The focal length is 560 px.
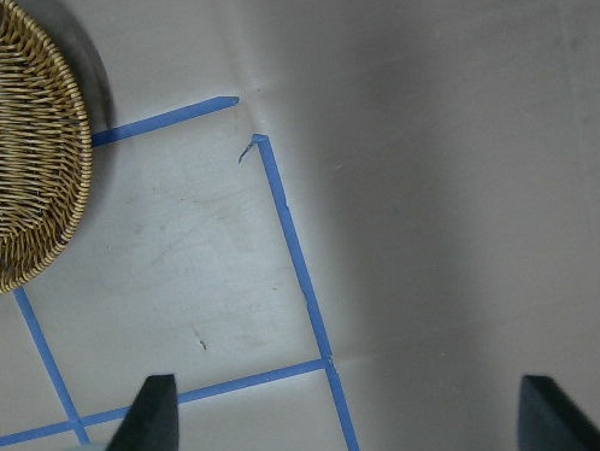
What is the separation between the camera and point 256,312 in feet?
1.604

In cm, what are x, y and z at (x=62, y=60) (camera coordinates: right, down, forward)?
(-16.4, -11.4, 38.4)

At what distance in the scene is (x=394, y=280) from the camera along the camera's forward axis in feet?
1.567

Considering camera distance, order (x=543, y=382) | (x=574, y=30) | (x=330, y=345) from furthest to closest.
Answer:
(x=330, y=345), (x=574, y=30), (x=543, y=382)

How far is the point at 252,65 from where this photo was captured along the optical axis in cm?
42.4

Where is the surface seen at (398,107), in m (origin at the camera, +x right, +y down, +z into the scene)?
(0.076, -0.091, 0.432)

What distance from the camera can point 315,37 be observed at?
16.40 inches

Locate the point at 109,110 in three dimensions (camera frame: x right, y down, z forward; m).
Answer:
(-0.149, -0.090, 0.435)

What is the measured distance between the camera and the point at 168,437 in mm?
125

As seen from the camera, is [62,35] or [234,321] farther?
[234,321]

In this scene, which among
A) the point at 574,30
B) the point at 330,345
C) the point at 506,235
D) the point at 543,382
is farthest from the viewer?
the point at 330,345

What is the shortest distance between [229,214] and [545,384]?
1.163 ft

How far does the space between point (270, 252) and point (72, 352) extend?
201mm

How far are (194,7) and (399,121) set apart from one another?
176 millimetres

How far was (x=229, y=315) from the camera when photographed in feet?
1.606

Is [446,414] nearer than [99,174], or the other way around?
[99,174]

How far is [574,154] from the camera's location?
17.44 inches

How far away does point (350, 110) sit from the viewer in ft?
1.423

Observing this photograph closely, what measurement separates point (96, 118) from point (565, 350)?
1.445 feet

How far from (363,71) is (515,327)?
0.255m

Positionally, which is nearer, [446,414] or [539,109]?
[539,109]

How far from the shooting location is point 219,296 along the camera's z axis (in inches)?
19.06

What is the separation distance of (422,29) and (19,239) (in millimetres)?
358
